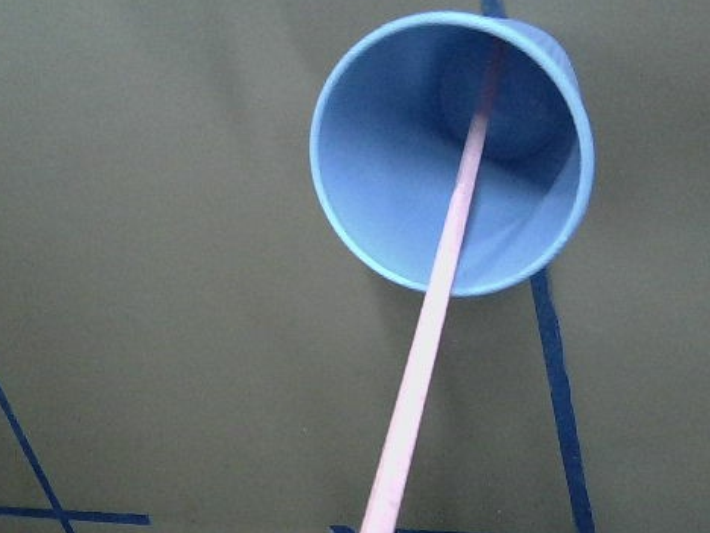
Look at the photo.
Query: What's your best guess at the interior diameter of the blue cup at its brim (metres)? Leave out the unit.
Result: 0.078
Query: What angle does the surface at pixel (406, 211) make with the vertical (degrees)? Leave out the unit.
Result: 9
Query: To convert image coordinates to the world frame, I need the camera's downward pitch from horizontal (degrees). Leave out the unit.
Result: 58
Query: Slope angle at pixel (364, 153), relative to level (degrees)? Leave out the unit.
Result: 79
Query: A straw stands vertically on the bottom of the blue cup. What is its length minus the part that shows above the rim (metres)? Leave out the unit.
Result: 0.102
